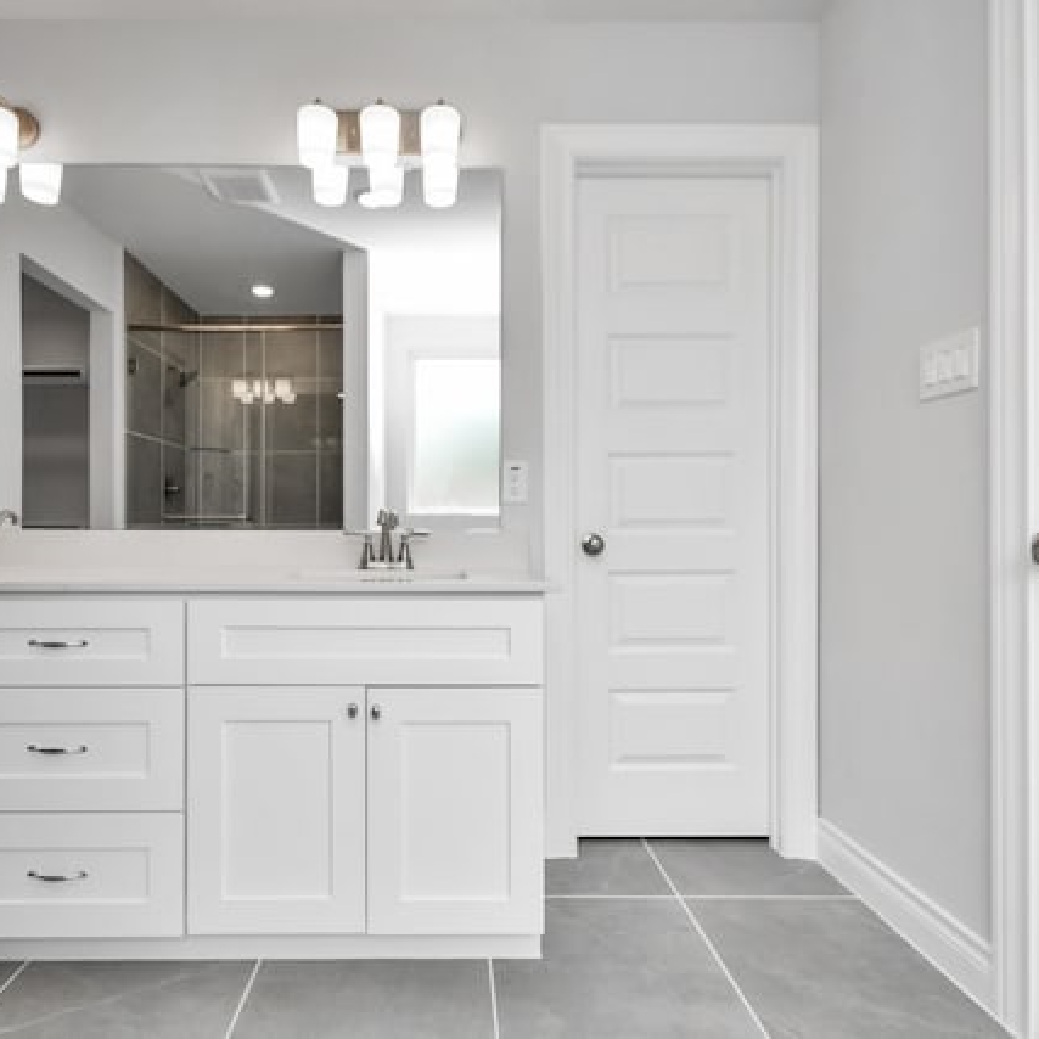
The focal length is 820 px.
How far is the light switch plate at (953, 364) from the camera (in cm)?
169.2
